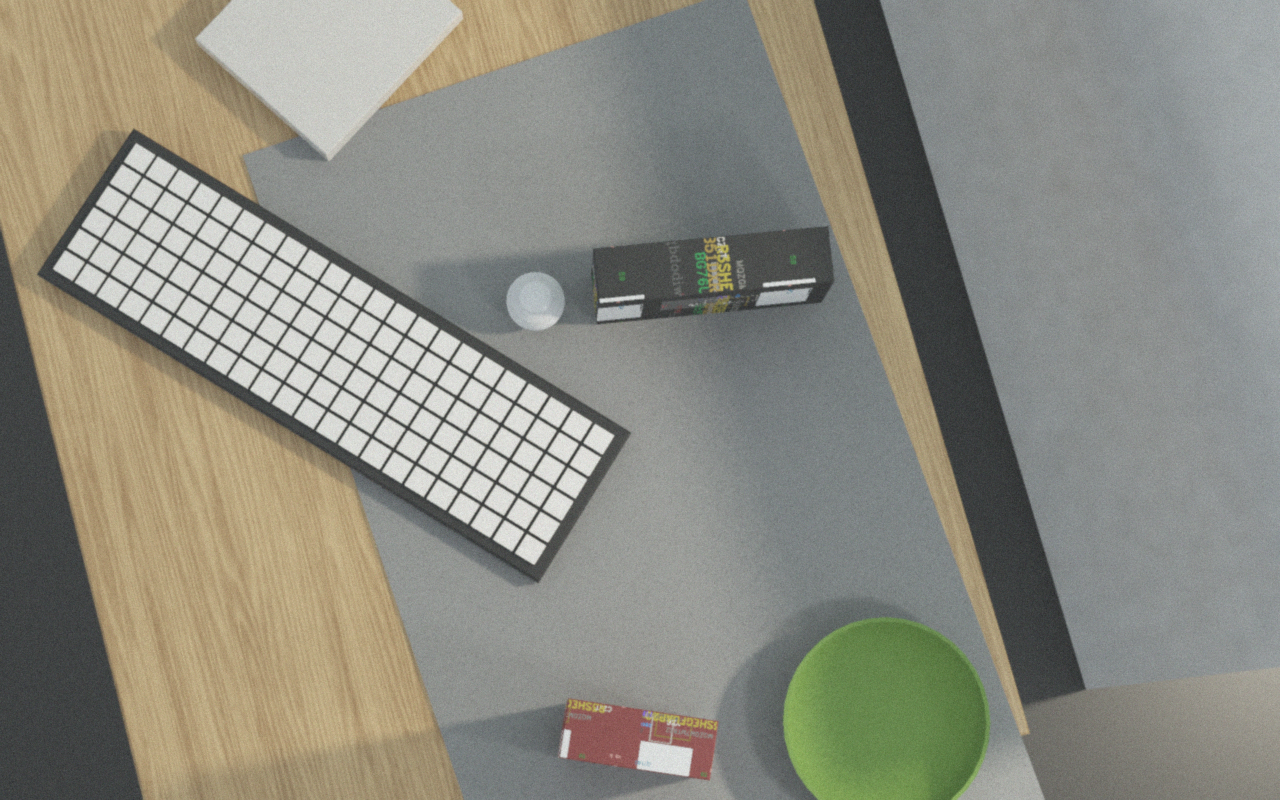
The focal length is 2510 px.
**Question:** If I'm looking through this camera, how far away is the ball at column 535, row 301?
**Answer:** 6.0 ft

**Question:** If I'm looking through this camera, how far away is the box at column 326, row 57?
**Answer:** 6.1 ft

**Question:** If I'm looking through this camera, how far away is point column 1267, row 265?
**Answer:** 5.8 ft

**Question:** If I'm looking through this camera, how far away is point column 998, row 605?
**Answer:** 9.0 ft

